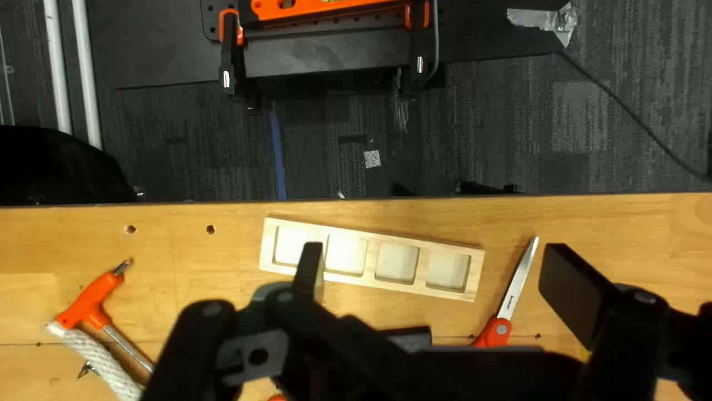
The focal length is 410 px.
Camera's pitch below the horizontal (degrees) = 83
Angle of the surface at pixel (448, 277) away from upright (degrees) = 89
